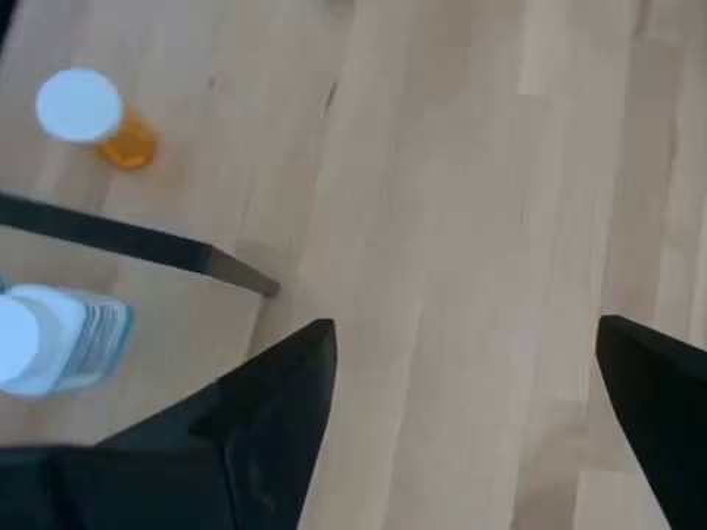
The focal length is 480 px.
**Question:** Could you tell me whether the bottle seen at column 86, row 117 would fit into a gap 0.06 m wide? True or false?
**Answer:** true

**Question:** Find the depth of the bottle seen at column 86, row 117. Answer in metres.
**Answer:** 0.278 m

